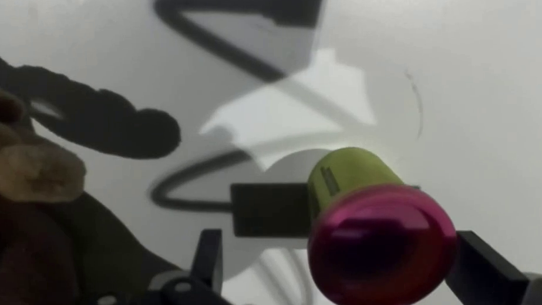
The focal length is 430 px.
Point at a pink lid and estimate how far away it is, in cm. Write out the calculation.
Position in the image: (382, 247)
Edge pixels: (315, 281), (447, 215)
Apparent span = √((447 − 315)² + (281 − 215)²) = 148 px
Real span ≈ 5.0 cm
Depth = focal length × real span / apparent span = 430 × 5.0 / 148 = 14.5 cm
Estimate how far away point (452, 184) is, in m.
0.202
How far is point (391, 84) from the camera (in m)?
0.179
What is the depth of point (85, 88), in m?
0.177
